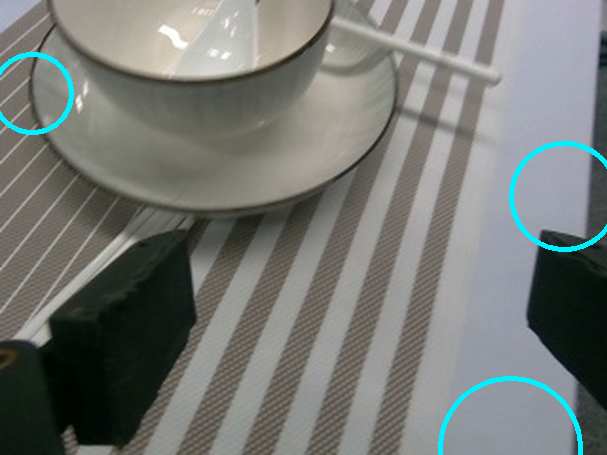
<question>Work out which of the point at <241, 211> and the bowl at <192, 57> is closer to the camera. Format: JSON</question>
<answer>{"answer": "point at <241, 211>"}</answer>
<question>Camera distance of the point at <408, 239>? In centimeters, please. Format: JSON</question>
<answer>{"answer_cm": 20.3}</answer>
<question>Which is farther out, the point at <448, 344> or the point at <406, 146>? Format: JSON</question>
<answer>{"answer": "point at <406, 146>"}</answer>
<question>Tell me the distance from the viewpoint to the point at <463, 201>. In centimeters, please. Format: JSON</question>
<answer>{"answer_cm": 21.6}</answer>
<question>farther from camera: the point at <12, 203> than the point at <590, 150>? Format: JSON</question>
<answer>{"answer": false}</answer>
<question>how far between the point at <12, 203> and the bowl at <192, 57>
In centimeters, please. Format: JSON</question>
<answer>{"answer_cm": 11.2}</answer>
